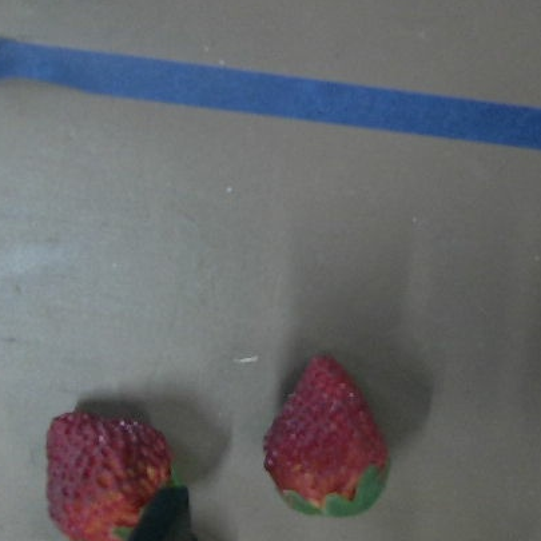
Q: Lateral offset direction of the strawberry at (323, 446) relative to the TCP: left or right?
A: Left, judging by the image.
